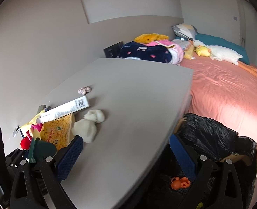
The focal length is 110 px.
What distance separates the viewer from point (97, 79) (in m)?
0.36

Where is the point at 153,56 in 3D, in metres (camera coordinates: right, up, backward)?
(0.122, 0.230, -0.468)

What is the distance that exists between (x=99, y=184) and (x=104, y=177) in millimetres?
15

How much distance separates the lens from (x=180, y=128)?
281mm

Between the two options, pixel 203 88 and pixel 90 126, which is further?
pixel 203 88

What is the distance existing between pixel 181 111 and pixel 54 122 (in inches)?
11.70

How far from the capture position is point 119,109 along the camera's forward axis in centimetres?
23.0

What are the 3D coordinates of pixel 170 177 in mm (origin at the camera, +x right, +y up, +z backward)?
(159, -275, -312)

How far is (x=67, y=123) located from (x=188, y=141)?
1.158ft

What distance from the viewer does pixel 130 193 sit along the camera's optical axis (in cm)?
11.9

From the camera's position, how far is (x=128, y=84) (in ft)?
0.96

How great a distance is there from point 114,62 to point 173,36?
4.841ft

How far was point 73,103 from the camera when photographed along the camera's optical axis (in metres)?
0.23

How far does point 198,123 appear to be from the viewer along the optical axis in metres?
0.26

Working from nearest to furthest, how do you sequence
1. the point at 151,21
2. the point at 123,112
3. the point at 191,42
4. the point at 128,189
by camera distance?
the point at 128,189
the point at 123,112
the point at 151,21
the point at 191,42

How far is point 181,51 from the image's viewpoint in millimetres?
785

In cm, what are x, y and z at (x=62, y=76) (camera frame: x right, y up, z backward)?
(-30.9, 13.3, -42.7)

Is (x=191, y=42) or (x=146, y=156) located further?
(x=191, y=42)

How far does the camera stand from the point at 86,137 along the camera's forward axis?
0.570 feet

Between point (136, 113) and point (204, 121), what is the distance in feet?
0.68

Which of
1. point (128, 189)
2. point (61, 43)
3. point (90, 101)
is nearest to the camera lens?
point (128, 189)

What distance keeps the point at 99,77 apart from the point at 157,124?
0.27 m

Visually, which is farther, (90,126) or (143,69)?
(143,69)
